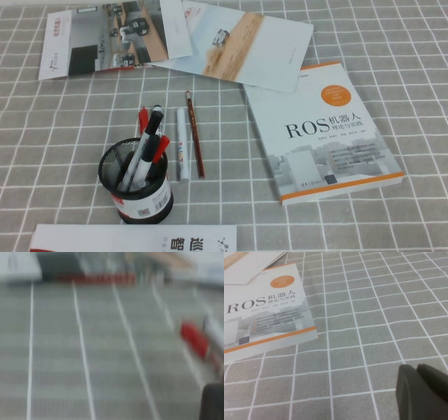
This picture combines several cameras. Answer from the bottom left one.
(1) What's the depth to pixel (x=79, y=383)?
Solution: 38.8 cm
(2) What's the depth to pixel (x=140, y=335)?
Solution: 46.6 cm
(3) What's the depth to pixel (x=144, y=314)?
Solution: 50.4 cm
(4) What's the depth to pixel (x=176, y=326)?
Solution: 49.0 cm
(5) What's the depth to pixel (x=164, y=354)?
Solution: 44.1 cm
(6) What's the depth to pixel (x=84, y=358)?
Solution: 41.9 cm
